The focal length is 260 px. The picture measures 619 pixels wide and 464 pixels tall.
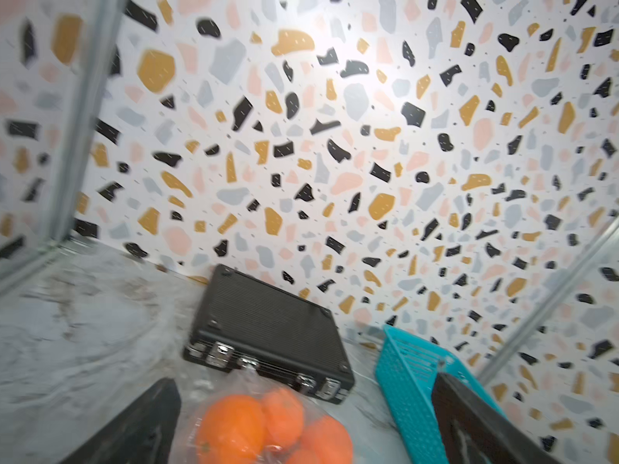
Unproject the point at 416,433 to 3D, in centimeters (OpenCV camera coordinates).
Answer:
(18.6, 33.0, 44.4)

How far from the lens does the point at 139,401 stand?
78 mm

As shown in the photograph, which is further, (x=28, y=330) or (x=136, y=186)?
(x=136, y=186)

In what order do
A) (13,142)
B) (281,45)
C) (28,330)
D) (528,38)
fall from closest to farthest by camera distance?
(28,330) < (13,142) < (281,45) < (528,38)

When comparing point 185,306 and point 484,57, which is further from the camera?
point 484,57

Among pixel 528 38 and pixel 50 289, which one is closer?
pixel 50 289

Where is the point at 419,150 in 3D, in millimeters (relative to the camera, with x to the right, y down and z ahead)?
(237, -164, 571)

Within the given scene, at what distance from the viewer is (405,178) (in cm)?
58.8

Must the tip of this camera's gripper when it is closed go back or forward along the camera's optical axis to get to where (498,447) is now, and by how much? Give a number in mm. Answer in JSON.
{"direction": "back", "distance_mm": 32}

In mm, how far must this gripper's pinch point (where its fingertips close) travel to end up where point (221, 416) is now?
253

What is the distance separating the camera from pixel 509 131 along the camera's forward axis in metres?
0.588

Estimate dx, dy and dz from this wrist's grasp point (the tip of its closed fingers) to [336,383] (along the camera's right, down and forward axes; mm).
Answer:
(47, 185, 335)

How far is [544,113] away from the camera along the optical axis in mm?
587

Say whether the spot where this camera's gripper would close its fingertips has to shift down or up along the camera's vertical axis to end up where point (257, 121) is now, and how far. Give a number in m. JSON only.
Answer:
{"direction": "up", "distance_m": 0.248}

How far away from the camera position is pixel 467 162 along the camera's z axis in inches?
23.61

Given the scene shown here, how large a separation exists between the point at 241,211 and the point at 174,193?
132 mm

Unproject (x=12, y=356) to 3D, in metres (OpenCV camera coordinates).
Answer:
(-0.337, 0.132, 0.284)

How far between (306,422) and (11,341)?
36.6cm

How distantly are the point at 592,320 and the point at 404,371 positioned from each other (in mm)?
581

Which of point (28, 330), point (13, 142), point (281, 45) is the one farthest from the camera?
point (281, 45)

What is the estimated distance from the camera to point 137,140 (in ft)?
1.559

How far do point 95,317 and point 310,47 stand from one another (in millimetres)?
539

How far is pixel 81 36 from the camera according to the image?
38.8 cm

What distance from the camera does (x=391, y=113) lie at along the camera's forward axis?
53.6 centimetres

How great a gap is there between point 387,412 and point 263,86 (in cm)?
62.8

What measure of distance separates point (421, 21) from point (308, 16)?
20.9 cm

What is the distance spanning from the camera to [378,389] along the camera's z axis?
1.799 feet
